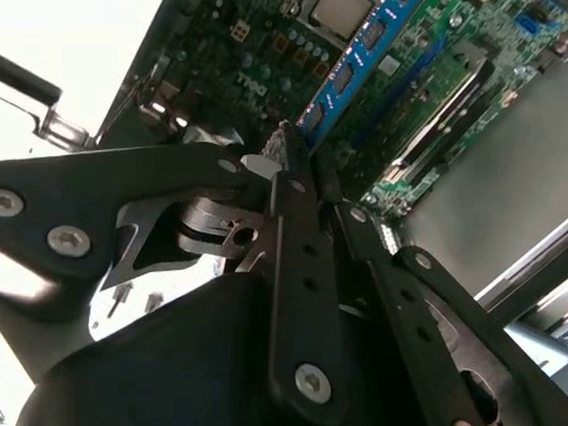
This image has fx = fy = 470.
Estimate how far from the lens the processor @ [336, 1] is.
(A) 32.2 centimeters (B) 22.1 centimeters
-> A
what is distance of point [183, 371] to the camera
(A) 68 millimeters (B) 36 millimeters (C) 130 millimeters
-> A
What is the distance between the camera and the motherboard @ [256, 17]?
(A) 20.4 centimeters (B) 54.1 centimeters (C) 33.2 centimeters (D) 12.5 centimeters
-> C
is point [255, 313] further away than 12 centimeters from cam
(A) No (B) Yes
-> A
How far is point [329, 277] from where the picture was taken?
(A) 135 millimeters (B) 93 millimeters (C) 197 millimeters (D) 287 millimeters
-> B
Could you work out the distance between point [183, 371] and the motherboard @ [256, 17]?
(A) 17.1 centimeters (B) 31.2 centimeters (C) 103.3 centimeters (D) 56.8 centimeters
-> B
